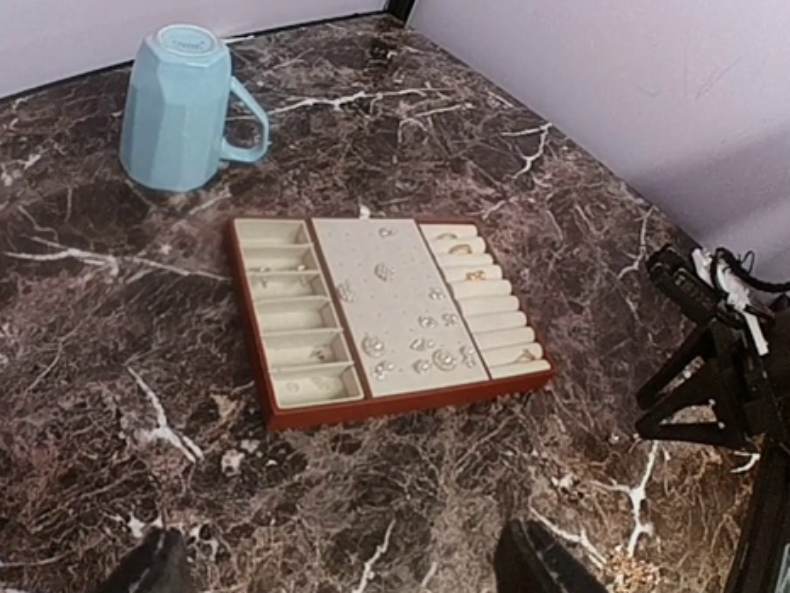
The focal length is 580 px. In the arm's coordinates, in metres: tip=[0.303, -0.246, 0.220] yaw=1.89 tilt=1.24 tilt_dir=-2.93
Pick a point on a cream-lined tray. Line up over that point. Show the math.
Cream-lined tray: at (372, 410)
Where the gripper would land: below the image
Gap right in the image ≈ 0.080 m
Gap up in the image ≈ 0.150 m
Image right, in the arm's axes = (cos(yaw), sin(yaw)) = (cos(1.89), sin(1.89)) = (-0.314, 0.949)
Image up, in the arm's axes = (-sin(yaw), cos(yaw)) = (-0.949, -0.314)
Move = gap right × image right + gap up × image up = 0.080 × (-0.314, 0.949) + 0.150 × (-0.949, -0.314) = (-0.167, 0.029) m
New position = tip + move = (0.303, -0.246) + (-0.167, 0.029) = (0.136, -0.217) m
Length of the move = √((-0.167)² + 0.029²) = 0.169 m
Lined up before the move (within 0.02 m)? 0.169 ≥ 0.02, so no
